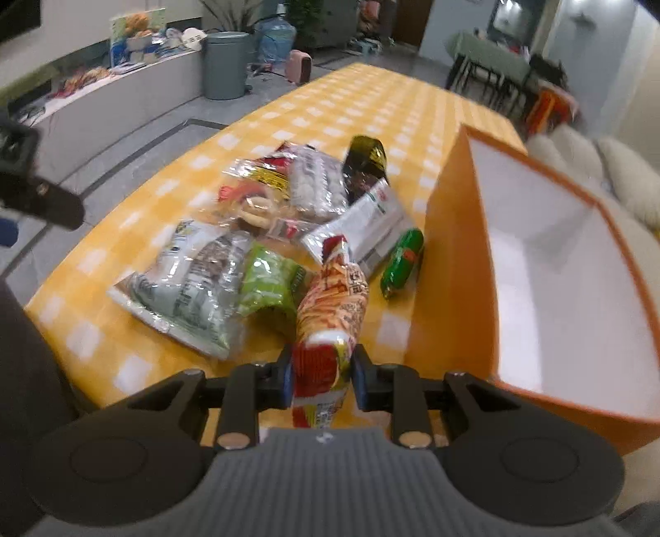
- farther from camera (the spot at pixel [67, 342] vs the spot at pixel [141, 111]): spot at pixel [141, 111]
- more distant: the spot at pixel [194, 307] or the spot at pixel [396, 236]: spot at pixel [396, 236]
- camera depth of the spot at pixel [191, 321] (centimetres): 18.3
